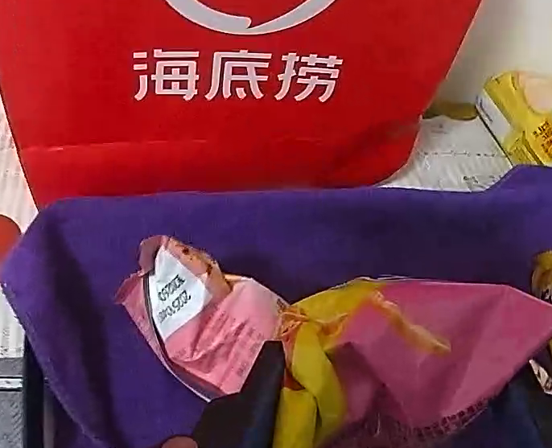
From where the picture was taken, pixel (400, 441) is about 9 cm away.
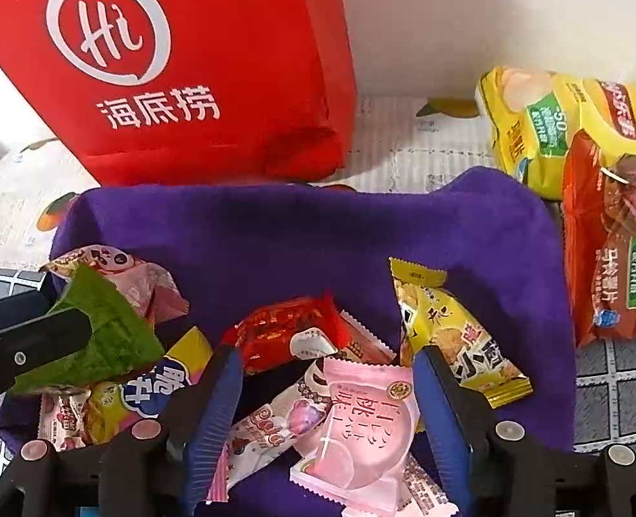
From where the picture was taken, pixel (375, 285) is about 23 cm away.
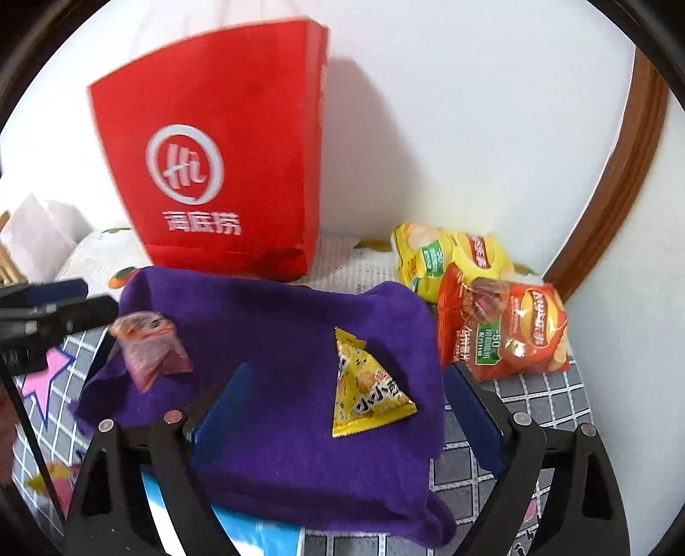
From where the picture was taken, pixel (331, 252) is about 35 cm away.
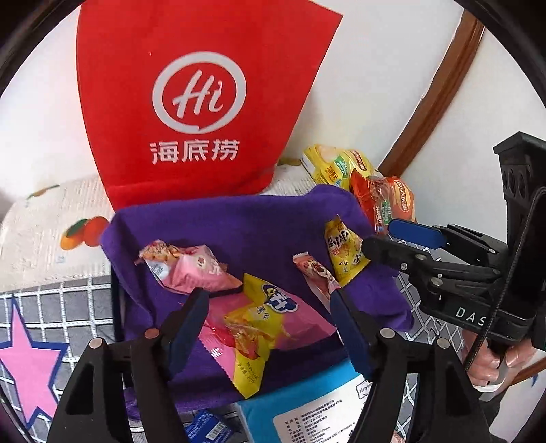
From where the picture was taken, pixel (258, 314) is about 15 cm away.
